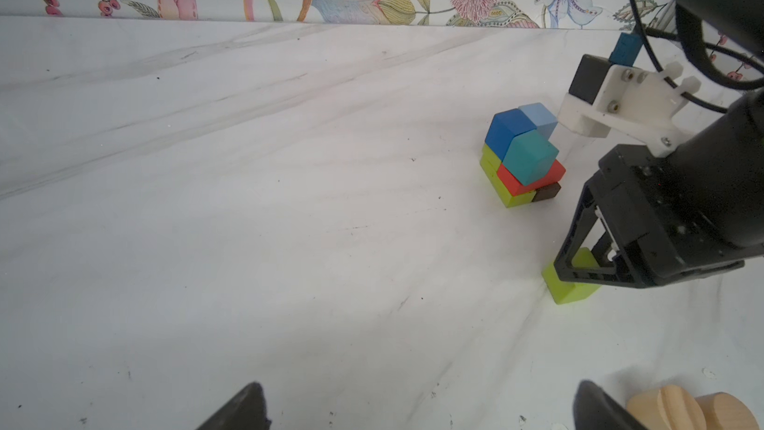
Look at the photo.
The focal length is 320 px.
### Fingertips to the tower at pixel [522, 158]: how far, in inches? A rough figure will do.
9 inches.

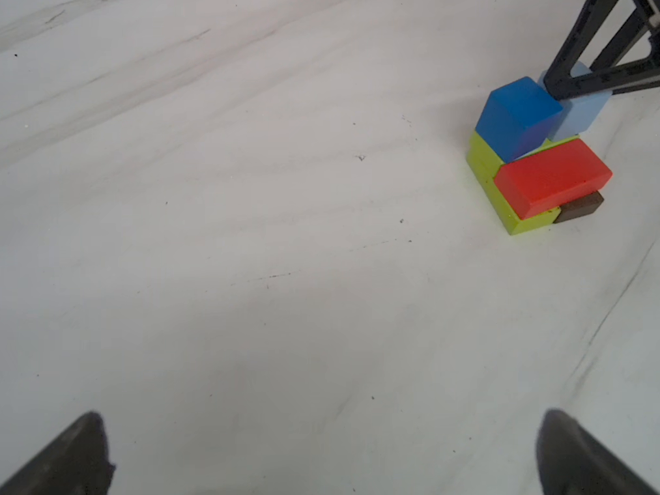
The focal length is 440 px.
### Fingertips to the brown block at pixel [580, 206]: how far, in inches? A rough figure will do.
9 inches.

